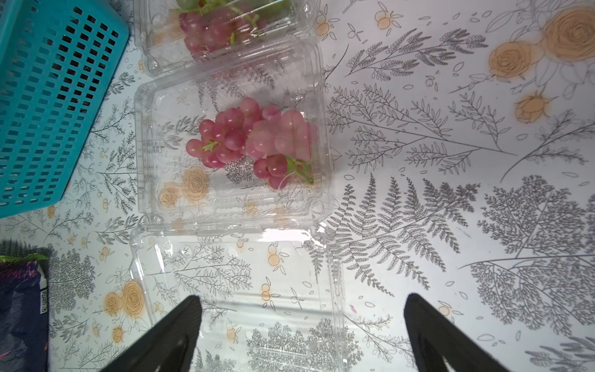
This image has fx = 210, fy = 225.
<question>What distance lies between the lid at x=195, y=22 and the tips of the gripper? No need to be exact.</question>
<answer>25 centimetres</answer>
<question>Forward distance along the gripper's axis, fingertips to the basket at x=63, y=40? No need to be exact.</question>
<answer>22 centimetres</answer>
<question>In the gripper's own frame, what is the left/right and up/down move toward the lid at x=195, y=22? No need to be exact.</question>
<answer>10 centimetres to the left, 13 centimetres up</answer>
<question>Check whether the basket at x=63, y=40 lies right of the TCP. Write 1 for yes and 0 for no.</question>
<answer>0</answer>
